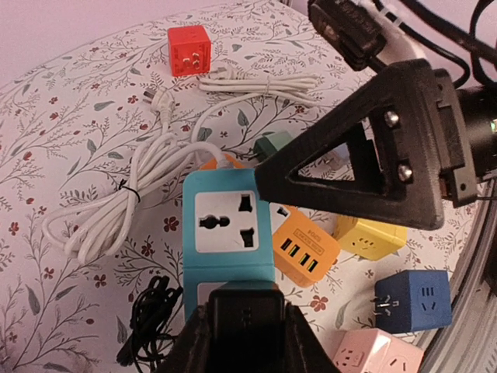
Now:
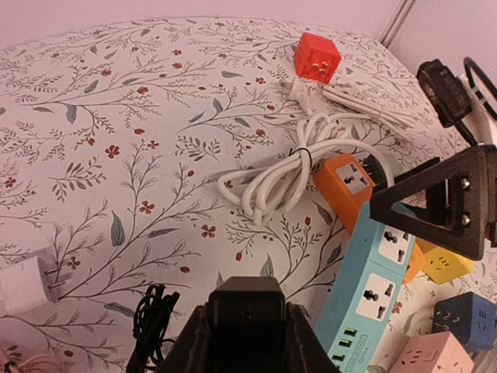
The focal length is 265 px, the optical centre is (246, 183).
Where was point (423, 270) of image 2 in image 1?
[349, 252]
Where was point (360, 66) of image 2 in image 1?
[251, 36]
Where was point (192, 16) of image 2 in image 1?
[68, 51]
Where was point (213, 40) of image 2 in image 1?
[87, 71]
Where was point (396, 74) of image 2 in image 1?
[297, 30]
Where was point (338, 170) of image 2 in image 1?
hidden
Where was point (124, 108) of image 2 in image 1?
[15, 181]
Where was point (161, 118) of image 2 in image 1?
[45, 180]
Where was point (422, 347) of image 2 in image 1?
[354, 346]
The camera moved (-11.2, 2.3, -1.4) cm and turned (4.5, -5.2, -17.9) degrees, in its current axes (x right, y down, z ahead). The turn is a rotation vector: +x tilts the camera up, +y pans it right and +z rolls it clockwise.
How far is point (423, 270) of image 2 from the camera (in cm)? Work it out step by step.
Match in image 1: (349, 252)
Lens distortion: too large to triangulate
Depth ≈ 26.1 cm
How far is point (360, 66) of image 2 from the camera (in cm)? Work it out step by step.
Match in image 1: (251, 36)
Lens distortion: too large to triangulate
Depth ≈ 50.0 cm
